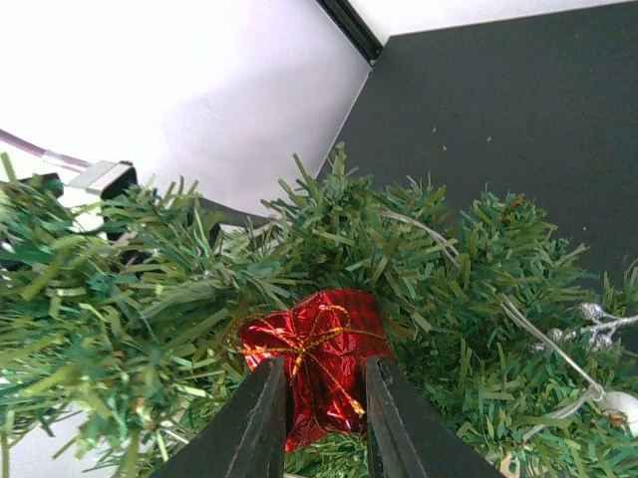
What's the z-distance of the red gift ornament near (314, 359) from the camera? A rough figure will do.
10 cm.
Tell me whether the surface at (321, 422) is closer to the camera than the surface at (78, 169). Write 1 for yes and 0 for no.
1
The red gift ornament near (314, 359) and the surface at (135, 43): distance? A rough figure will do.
56 cm.
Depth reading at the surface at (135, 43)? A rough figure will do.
51 cm.
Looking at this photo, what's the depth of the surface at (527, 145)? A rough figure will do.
45 cm.
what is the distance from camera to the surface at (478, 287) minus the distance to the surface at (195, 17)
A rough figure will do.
-41 cm.
